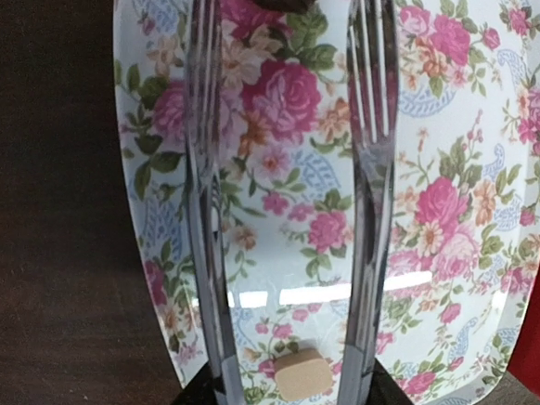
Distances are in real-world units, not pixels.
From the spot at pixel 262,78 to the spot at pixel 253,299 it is 4 in.
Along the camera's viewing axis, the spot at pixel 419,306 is 6 in out.
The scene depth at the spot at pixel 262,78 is 4 in.
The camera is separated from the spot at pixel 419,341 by 6 in.
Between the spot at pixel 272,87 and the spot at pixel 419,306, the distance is 5 in.
